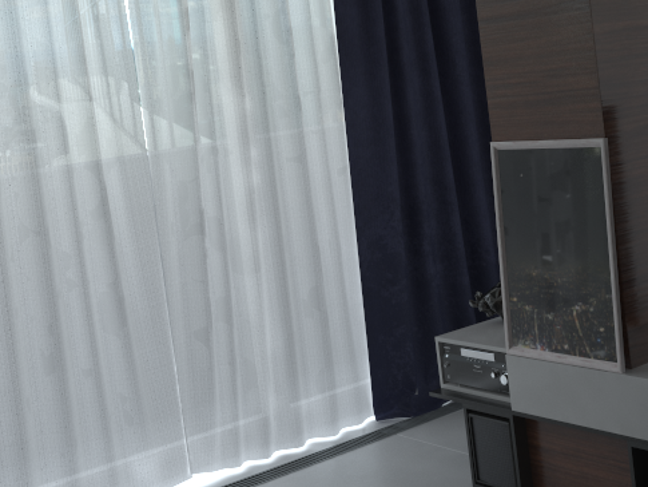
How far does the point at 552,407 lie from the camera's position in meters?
3.79

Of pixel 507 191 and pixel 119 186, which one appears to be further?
pixel 119 186

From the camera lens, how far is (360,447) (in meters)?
4.83

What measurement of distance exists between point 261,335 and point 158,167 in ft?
2.60

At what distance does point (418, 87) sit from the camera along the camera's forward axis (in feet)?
17.0

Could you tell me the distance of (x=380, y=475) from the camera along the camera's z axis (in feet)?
14.7

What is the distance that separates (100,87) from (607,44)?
1.89 metres

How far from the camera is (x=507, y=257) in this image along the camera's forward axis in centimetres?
387

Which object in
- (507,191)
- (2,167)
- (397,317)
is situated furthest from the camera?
(397,317)

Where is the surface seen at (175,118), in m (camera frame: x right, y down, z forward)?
(-0.57, -0.48, 4.54)

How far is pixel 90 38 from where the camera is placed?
14.2 feet

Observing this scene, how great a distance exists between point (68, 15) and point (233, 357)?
145 centimetres

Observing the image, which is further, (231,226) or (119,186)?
(231,226)

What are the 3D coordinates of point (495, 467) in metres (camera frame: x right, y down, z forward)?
(0.58, 0.76, 4.08)

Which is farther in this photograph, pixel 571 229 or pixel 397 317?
pixel 397 317

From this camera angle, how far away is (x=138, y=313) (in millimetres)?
4507

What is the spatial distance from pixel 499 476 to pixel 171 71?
1.91 m

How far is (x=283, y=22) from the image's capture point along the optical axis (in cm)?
473

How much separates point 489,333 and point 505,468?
1.57 feet

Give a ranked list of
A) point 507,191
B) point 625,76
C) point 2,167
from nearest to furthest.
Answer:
point 625,76 → point 507,191 → point 2,167

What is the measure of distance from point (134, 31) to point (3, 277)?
101 cm

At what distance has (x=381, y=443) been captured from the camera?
484 cm

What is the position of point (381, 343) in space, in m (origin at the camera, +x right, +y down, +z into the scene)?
(0.25, 0.42, 5.12)
